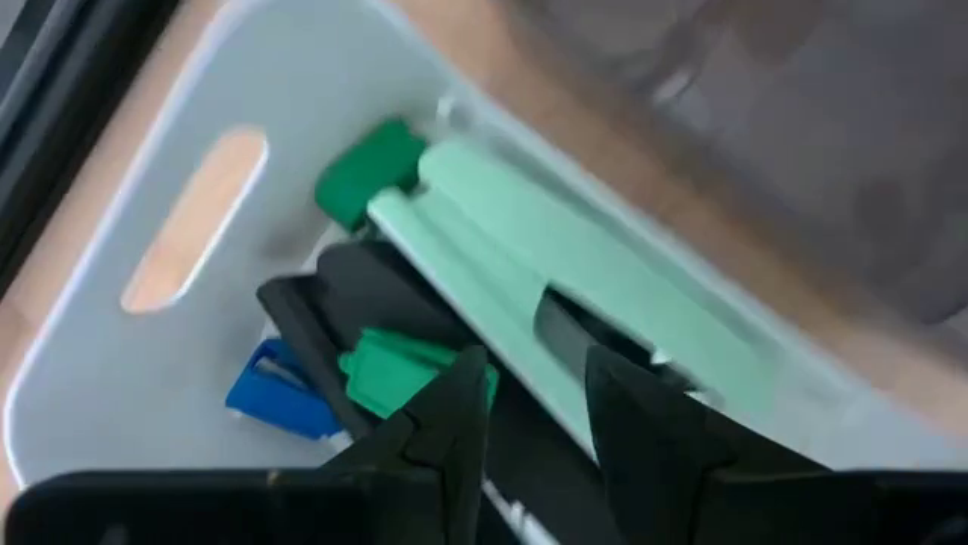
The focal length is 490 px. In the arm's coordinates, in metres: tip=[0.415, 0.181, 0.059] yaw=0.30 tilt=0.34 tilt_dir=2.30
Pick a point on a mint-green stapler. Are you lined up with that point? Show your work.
Mint-green stapler: pixel (575, 288)
Where the gripper would land: (537, 347)
Error right in the picture: about 0.010 m
Error up in the picture: about 0.015 m
Picture right, in the arm's axes = (cos(yaw), sin(yaw)) = (cos(0.30), sin(0.30)) = (0.955, 0.296)
Picture up, in the arm's axes = (-sin(yaw), cos(yaw)) = (-0.296, 0.955)
Move = error right * picture right + error up * picture up = 0.010 * (0.955, 0.296) + 0.015 * (-0.296, 0.955) = (0.005, 0.017) m
Target = tip + move = (0.415, 0.181) + (0.005, 0.017) = (0.420, 0.198) m
Length of the move = sqrt(0.005^2 + 0.017^2) = 0.018 m
Lined up (within 0.02 m)? 0.018 < 0.02, so yes
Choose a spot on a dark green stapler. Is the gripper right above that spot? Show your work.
Dark green stapler: pixel (378, 364)
Where the gripper would land: (537, 347)
Error right in the picture: about -0.042 m
Error up in the picture: about -0.005 m
Picture right, in the arm's axes = (cos(yaw), sin(yaw)) = (cos(0.30), sin(0.30)) = (0.955, 0.296)
Picture up, in the arm's axes = (-sin(yaw), cos(yaw)) = (-0.296, 0.955)
Move = error right * picture right + error up * picture up = -0.042 * (0.955, 0.296) + (-0.005) * (-0.296, 0.955) = (-0.039, -0.017) m
Target = tip + move = (0.415, 0.181) + (-0.039, -0.017) = (0.376, 0.164) m
Length of the move = sqrt((-0.039)^2 + (-0.017)^2) = 0.043 m
Lined up (within 0.02 m)? 0.043 >= 0.02, so no
